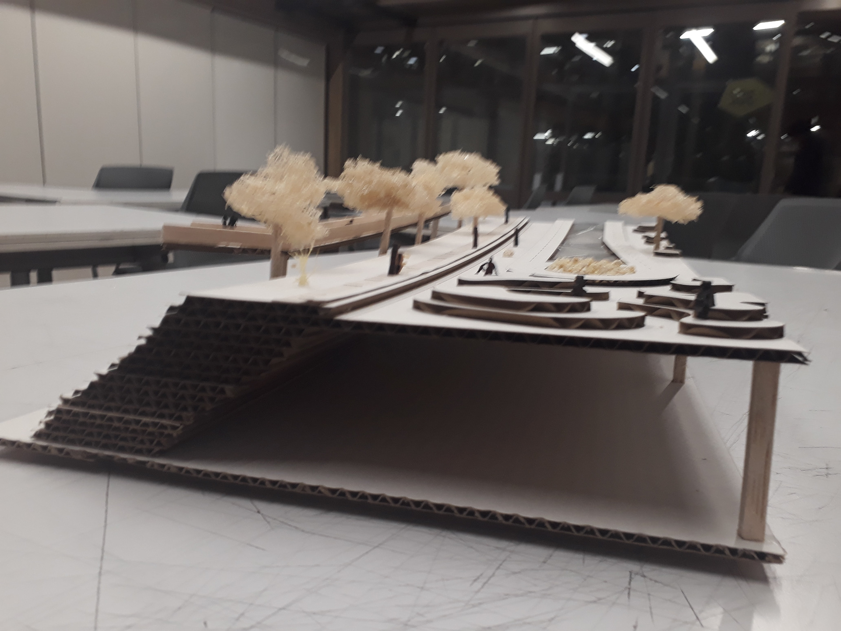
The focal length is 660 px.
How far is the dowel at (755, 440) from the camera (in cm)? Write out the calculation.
Edges: (766, 361), (750, 540)
Real size: about 5.1 cm
Size in pixels = sqrt((766 - 750)^2 + (540 - 361)^2) = 180 px
Depth = focal length * real size / size in pixels = 660 * 5.1 / 180 = 18.7 cm
